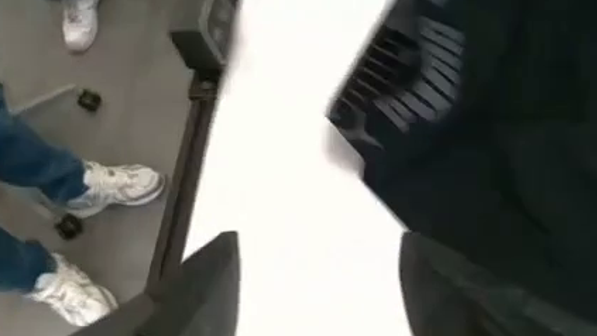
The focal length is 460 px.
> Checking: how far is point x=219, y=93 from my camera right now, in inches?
Around 13.0 inches.
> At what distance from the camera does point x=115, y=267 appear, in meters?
Around 1.186 meters.
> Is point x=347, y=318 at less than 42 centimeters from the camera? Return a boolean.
True
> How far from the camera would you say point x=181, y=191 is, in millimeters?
Around 307 millimeters.
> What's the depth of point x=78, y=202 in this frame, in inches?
Around 46.5 inches.
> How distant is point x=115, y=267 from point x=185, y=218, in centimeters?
Around 100.7 centimeters.
